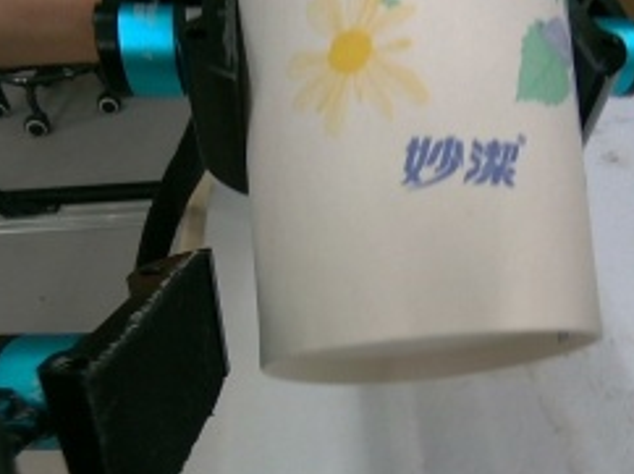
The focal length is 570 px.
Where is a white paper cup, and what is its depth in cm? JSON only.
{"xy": [425, 252], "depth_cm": 8.5}
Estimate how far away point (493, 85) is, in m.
0.09
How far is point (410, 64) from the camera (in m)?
0.09
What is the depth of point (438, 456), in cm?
20.9
